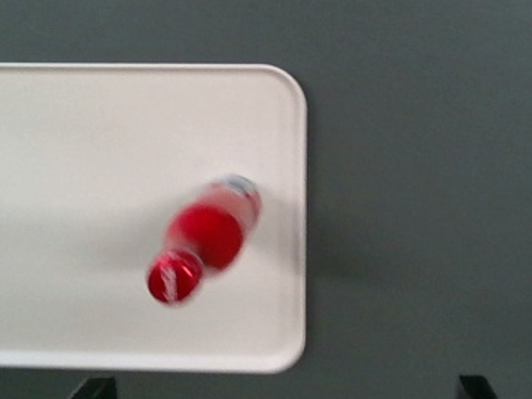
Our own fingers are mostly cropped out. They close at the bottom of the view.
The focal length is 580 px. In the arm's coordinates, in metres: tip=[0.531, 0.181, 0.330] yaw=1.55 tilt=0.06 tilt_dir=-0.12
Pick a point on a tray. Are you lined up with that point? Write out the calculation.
Tray: at (12, 173)
Where the gripper would land: (309, 178)
Error right in the image ~ -0.255 m
Error up in the image ~ 0.011 m
Image right, in the arm's axes = (cos(yaw), sin(yaw)) = (cos(1.55), sin(1.55)) = (0.021, 1.000)
Image up, in the arm's axes = (-sin(yaw), cos(yaw)) = (-1.000, 0.021)
Move = error right * image right + error up * image up = -0.255 * (0.021, 1.000) + 0.011 * (-1.000, 0.021) = (-0.016, -0.255) m
New position = tip + move = (0.531, 0.181) + (-0.016, -0.255) = (0.515, -0.074) m
Length of the move = sqrt((-0.016)**2 + (-0.255)**2) = 0.256 m
Lined up (within 0.02 m)? 0.256 >= 0.02, so no
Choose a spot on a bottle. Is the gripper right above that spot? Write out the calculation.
Bottle: at (206, 237)
Where the gripper would land: (309, 178)
Error right in the image ~ -0.062 m
Error up in the image ~ -0.013 m
Image right, in the arm's axes = (cos(yaw), sin(yaw)) = (cos(1.55), sin(1.55)) = (0.021, 1.000)
Image up, in the arm's axes = (-sin(yaw), cos(yaw)) = (-1.000, 0.021)
Move = error right * image right + error up * image up = -0.062 * (0.021, 1.000) + (-0.013) * (-1.000, 0.021) = (0.012, -0.062) m
New position = tip + move = (0.531, 0.181) + (0.012, -0.062) = (0.543, 0.119) m
Length of the move = sqrt(0.012**2 + (-0.062)**2) = 0.063 m
Lined up (within 0.02 m)? 0.063 >= 0.02, so no
